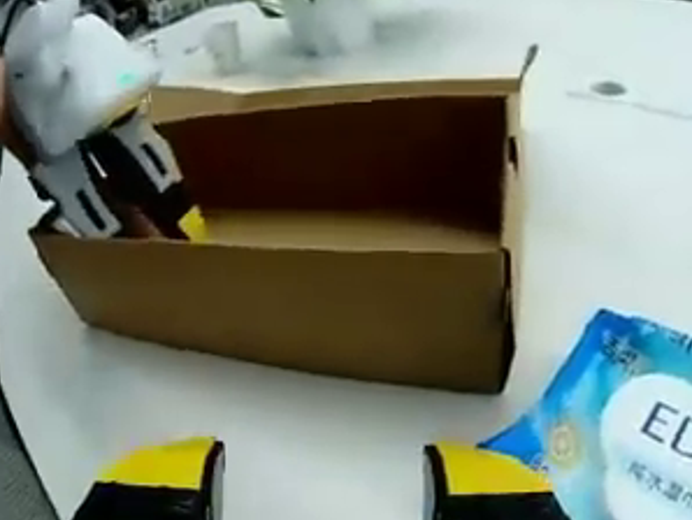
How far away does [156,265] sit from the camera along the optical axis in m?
0.242

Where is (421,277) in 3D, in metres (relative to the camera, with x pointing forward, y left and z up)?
(0.191, -0.029, -0.007)

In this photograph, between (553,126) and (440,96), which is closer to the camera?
(440,96)

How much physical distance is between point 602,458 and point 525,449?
1.22 inches

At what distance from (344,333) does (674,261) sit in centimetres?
21.0

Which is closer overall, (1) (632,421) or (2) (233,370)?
(1) (632,421)

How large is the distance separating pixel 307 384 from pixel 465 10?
0.842 meters

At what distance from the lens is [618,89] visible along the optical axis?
0.455 meters

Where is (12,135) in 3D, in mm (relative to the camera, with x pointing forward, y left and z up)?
(230, 192, 68)

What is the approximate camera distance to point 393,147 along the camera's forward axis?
33.4 cm

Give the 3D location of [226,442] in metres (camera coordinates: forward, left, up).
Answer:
(0.233, 0.059, -0.094)

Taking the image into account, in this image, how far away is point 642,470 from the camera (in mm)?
143

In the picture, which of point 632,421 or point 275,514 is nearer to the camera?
point 632,421

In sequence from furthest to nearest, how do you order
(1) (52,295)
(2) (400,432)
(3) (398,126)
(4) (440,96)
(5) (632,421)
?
(1) (52,295), (3) (398,126), (4) (440,96), (2) (400,432), (5) (632,421)

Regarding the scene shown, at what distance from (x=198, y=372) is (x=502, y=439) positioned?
181 millimetres

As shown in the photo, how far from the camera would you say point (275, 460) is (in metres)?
0.221

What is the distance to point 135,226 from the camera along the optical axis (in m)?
0.306

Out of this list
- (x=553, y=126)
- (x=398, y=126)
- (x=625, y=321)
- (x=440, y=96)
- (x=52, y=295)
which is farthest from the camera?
(x=553, y=126)

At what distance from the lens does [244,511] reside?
0.201m

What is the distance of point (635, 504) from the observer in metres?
0.135

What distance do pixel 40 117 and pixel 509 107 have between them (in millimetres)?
254

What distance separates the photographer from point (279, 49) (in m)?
0.845

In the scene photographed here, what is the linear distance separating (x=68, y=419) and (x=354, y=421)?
0.581 feet
